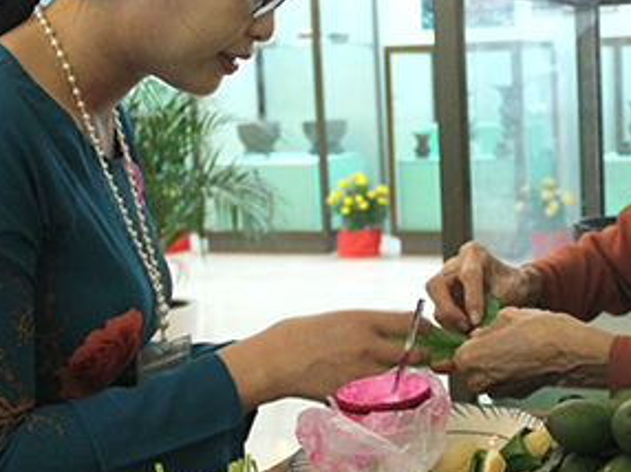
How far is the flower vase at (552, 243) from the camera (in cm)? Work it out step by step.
Edges: (530, 241), (571, 241)
Real span ≈ 10.9 cm
Apparent span = 571 - 530 = 41 px
Focal length ≈ 1140 px
Distance from the camera = focal length × real span / apparent span = 1140 × 10.9 / 41 = 303.1 cm
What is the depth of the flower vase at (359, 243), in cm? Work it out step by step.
Edges: (336, 243), (381, 243)
Real span ≈ 35.6 cm
Apparent span = 381 - 336 = 45 px
Distance from the camera = focal length × real span / apparent span = 1140 × 35.6 / 45 = 901.9 cm
